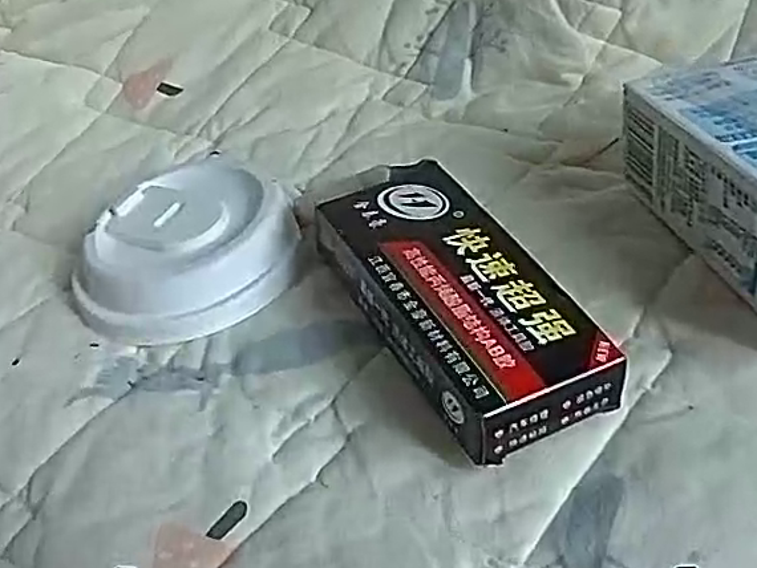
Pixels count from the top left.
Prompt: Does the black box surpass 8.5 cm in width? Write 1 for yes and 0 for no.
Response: 0

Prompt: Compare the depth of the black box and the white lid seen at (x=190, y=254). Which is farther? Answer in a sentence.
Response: That would be the white lid.

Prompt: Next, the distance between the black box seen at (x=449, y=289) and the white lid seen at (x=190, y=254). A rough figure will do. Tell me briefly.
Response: Approximately 10 cm.

